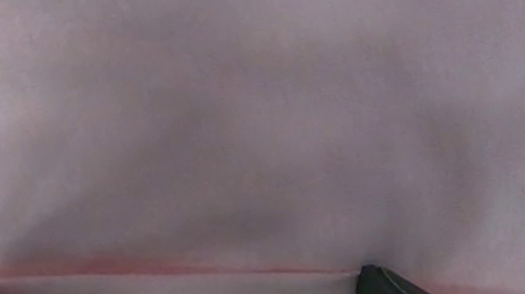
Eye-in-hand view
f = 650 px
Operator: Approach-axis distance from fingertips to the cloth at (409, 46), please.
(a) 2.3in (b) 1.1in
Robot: (b) 1.1in
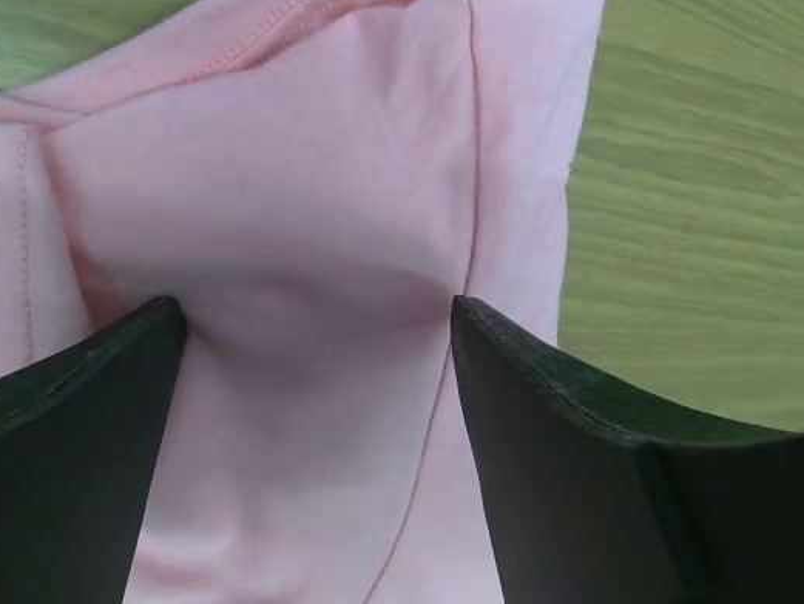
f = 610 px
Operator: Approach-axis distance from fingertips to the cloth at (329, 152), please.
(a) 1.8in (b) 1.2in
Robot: (b) 1.2in
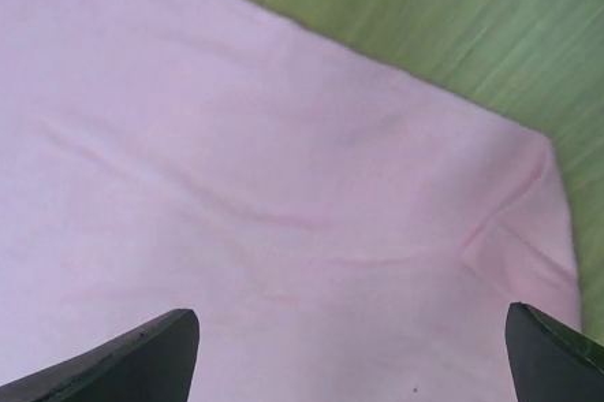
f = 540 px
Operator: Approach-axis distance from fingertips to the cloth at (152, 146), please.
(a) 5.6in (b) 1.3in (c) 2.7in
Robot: (a) 5.6in
